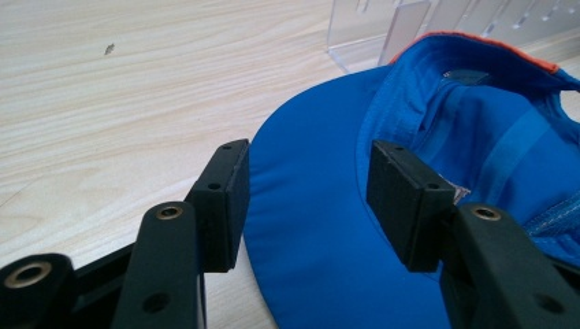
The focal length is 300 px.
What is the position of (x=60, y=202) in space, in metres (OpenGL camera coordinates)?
(-0.127, -0.021, -0.163)

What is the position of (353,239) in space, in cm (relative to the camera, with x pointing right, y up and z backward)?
(3.3, -3.9, -15.4)

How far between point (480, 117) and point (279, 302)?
150 mm

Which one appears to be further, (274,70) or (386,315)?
(274,70)

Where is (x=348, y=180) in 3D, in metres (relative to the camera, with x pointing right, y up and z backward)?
(0.032, -0.009, -0.166)

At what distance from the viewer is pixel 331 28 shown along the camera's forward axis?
0.800 ft

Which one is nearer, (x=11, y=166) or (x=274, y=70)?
(x=11, y=166)

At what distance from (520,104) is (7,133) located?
0.312 metres

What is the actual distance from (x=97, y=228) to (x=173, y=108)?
0.303 feet

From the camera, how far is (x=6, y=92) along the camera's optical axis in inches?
8.22

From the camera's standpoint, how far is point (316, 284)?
0.142 metres

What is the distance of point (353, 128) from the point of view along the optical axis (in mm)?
170

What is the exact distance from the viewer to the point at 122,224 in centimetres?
15.7

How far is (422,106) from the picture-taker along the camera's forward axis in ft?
0.557

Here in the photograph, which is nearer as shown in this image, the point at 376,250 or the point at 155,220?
the point at 155,220

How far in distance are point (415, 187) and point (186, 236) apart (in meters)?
0.058

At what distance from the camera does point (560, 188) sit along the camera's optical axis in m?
0.144

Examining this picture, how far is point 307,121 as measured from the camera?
0.159 meters

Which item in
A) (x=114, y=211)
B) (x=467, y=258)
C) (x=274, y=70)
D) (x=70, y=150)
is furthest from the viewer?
(x=274, y=70)

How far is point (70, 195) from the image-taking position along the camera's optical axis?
6.51 inches

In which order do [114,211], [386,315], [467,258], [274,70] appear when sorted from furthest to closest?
1. [274,70]
2. [114,211]
3. [386,315]
4. [467,258]

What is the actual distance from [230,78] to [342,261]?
16.0 cm

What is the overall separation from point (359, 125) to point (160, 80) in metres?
0.155
